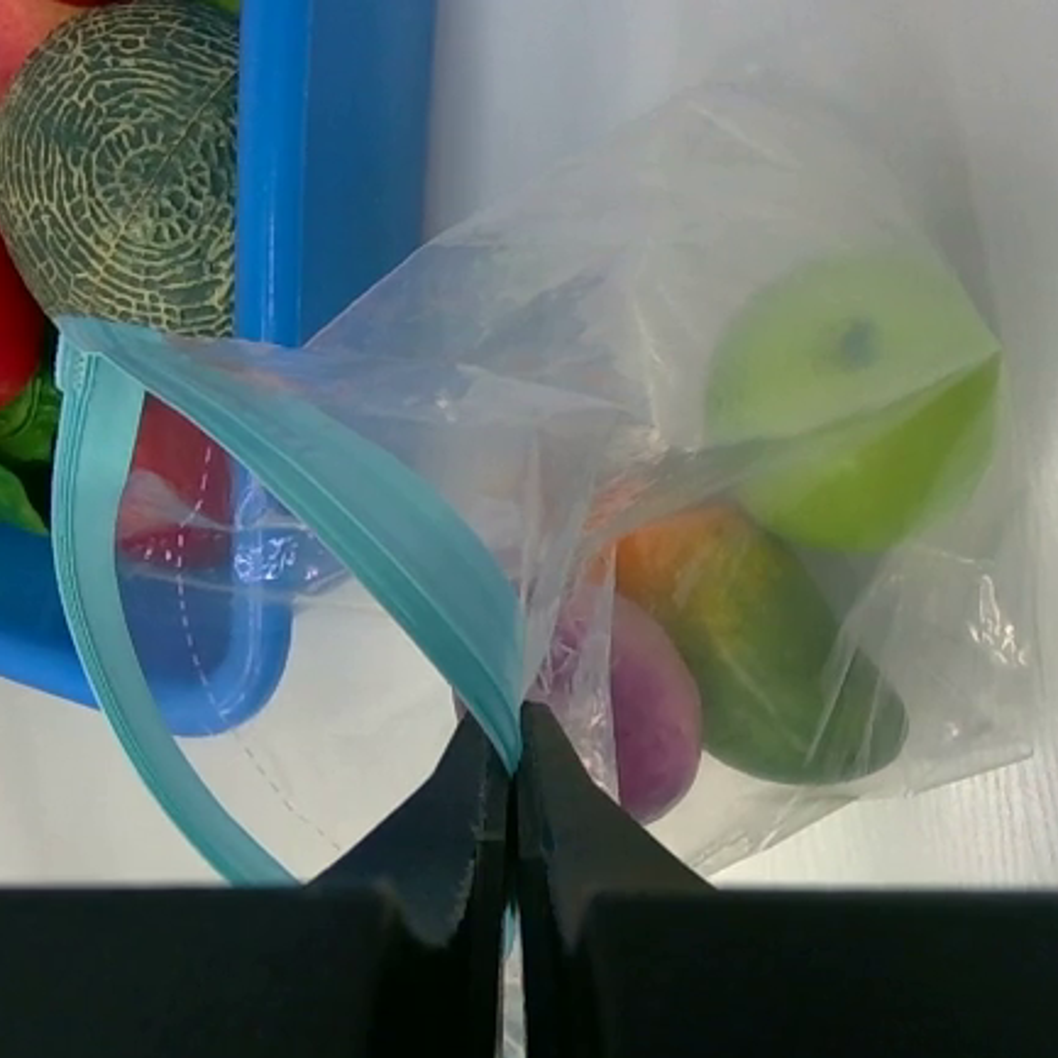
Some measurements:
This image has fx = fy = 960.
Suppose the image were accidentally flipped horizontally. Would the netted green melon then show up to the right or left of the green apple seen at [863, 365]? Right
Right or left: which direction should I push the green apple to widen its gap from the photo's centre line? Right
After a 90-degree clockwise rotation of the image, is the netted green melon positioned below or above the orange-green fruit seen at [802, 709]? Above
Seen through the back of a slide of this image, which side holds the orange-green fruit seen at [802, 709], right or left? Left
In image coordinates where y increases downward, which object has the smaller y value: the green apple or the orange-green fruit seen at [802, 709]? The green apple
